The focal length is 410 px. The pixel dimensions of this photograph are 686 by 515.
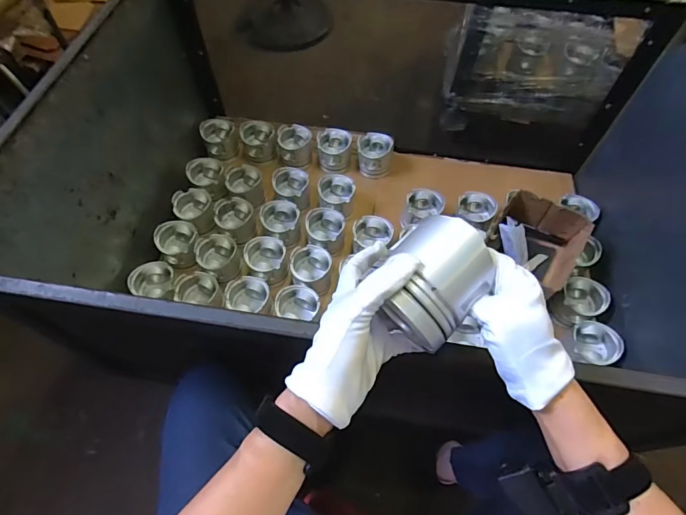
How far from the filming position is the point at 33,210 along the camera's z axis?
25.31 inches

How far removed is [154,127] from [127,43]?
191 millimetres

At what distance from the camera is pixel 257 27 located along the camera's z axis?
6.007 ft

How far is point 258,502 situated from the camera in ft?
0.950

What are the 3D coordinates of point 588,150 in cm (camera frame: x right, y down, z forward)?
(64.2, -27.9, 108.6)

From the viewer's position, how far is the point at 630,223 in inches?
35.15

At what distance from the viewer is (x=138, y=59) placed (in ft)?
2.805

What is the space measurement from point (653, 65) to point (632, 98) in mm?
74

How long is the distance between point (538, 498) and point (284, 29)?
1.972 meters

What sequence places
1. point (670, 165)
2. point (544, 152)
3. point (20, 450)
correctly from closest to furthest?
1. point (670, 165)
2. point (20, 450)
3. point (544, 152)

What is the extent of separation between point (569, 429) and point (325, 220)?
0.757m

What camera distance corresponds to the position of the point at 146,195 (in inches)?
37.66

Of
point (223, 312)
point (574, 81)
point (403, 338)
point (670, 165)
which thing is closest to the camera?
point (403, 338)

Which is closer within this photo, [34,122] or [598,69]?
[34,122]

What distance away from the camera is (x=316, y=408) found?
30.5 centimetres

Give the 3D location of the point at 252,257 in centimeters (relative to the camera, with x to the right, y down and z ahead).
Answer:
(-21.0, 0.1, 96.3)

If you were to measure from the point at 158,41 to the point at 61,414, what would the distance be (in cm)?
91.1

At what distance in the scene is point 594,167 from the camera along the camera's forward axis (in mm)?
1055

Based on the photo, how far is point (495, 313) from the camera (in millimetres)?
336

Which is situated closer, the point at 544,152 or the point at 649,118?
the point at 649,118

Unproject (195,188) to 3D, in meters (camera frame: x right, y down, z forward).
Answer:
(-0.372, -0.175, 1.048)

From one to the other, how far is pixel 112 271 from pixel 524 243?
85.9cm

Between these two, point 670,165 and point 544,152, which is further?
point 544,152
